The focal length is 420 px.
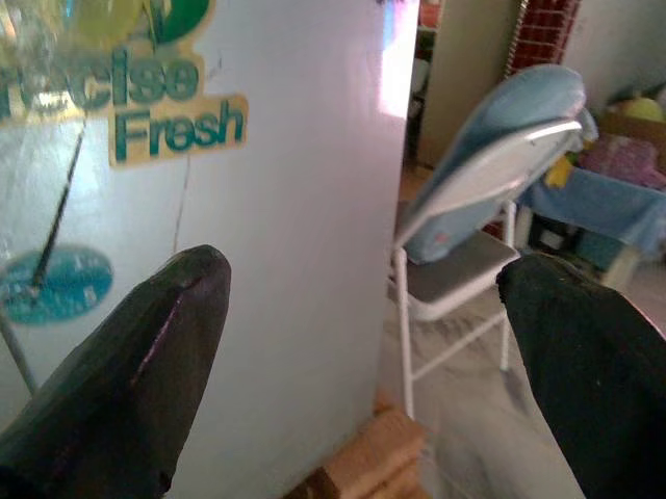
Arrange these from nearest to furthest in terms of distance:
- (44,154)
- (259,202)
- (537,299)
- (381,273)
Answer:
(537,299) → (44,154) → (259,202) → (381,273)

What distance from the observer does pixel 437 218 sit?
834 millimetres

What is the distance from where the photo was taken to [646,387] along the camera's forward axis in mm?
61

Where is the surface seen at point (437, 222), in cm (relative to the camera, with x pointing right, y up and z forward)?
(20.9, 4.4, 84.6)

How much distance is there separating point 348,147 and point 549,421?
1.379 ft

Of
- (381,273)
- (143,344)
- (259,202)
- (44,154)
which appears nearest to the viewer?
(143,344)

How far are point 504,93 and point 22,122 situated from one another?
27.37 inches

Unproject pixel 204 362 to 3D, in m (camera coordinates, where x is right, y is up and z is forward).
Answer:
(-0.026, -0.023, 0.084)

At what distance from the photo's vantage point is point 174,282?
7.5cm

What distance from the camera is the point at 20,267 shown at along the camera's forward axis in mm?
298

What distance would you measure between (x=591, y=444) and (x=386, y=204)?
507mm

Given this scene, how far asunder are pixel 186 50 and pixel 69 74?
0.268 feet

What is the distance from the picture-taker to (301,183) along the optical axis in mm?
446

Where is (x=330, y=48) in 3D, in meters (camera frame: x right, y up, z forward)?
(-0.002, 0.189, 0.406)

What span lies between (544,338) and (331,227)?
16.83 inches

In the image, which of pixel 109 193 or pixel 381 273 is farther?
pixel 381 273

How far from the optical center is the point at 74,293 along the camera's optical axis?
1.077ft

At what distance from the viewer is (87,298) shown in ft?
1.105

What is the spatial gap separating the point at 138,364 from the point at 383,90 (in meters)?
0.472

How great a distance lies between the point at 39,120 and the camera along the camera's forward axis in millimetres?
273

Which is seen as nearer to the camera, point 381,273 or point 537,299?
point 537,299

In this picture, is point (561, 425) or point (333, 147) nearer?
point (561, 425)

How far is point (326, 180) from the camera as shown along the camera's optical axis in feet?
1.545
